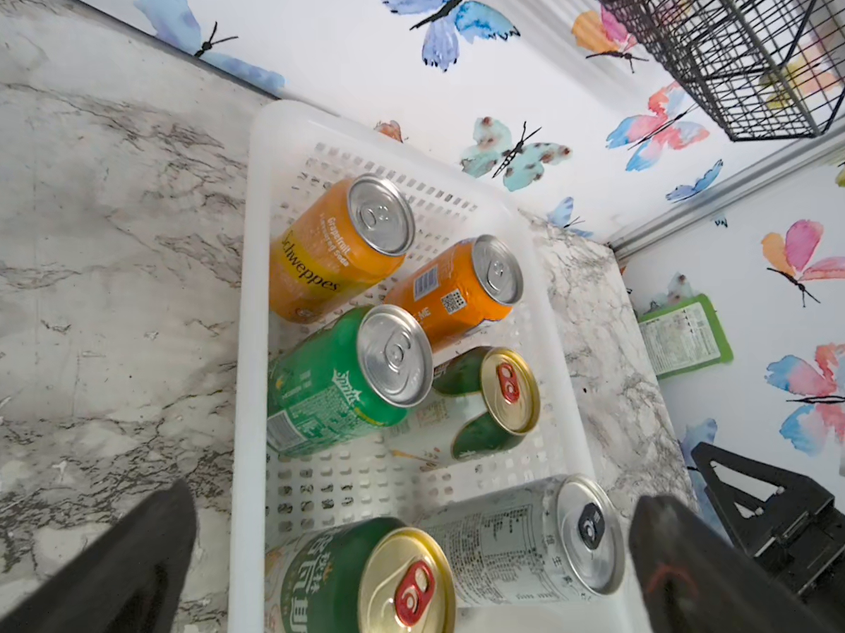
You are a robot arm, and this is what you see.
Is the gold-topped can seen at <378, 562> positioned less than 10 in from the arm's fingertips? yes
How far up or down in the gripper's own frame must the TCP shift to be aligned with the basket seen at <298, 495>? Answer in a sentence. Move the gripper 7.3 in down.
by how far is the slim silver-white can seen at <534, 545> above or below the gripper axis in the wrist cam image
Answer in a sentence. Shift 5.8 in down to line up.
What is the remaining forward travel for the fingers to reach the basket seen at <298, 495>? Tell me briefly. Roughly 5.7 in ahead of the tips.
